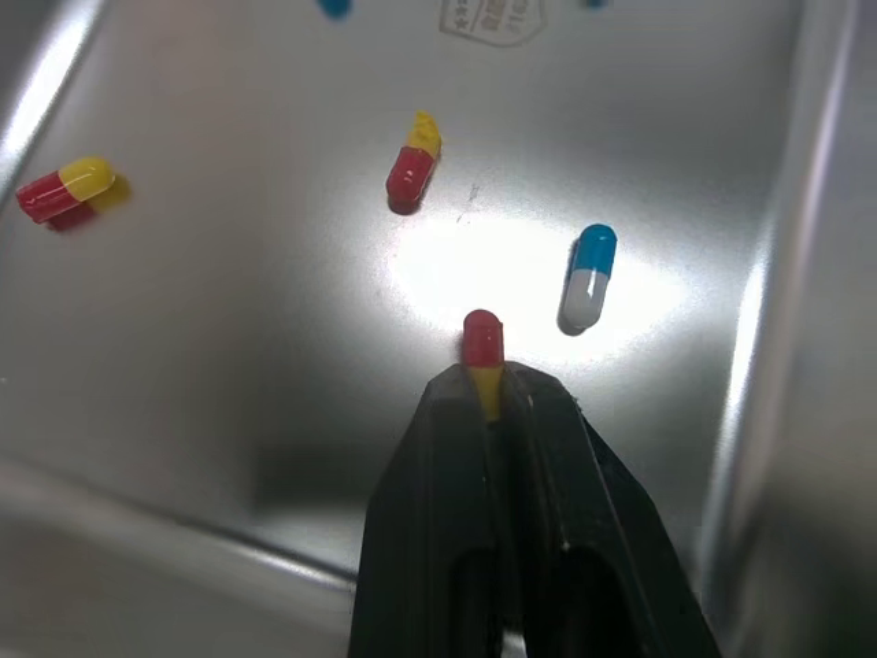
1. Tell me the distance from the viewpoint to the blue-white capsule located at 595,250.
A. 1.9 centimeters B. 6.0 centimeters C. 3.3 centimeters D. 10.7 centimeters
D
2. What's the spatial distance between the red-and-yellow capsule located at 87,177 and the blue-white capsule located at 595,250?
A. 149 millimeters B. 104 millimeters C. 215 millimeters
B
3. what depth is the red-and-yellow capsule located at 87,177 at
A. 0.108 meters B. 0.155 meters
A
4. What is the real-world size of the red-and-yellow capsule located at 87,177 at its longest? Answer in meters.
0.018 meters
